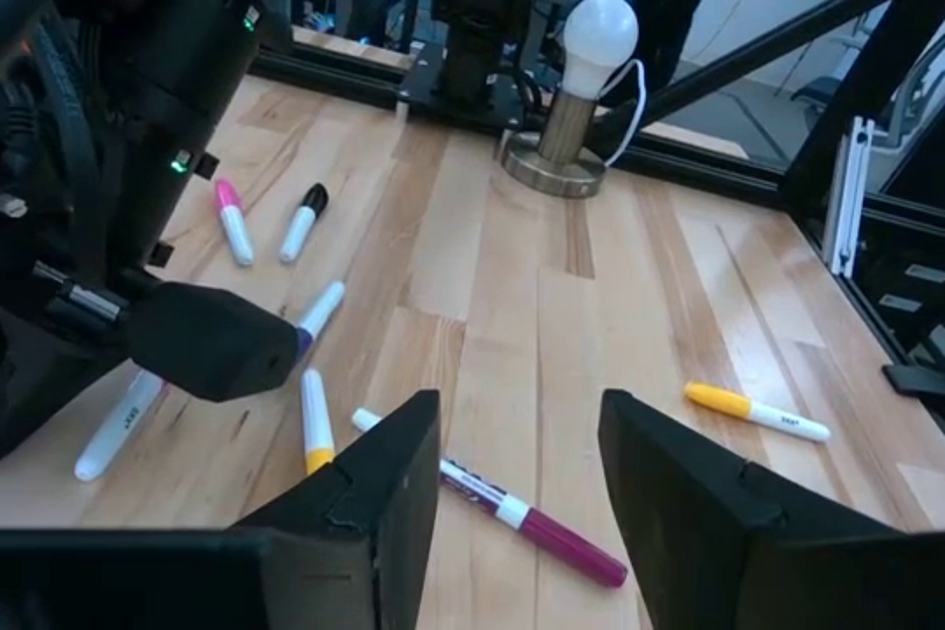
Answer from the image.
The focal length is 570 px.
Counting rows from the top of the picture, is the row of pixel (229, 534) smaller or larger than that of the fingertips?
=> Larger
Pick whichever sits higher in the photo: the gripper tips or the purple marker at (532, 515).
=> The gripper tips
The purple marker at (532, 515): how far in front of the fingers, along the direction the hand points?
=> ~3.9 inches
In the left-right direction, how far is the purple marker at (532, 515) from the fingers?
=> Right by 0.6 inches
